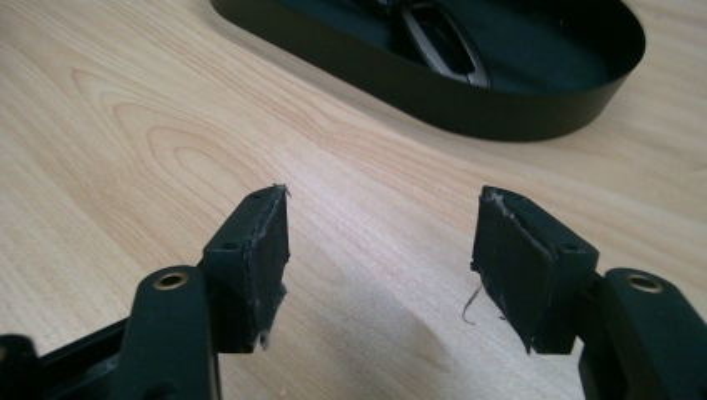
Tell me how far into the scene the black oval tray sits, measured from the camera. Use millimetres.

222

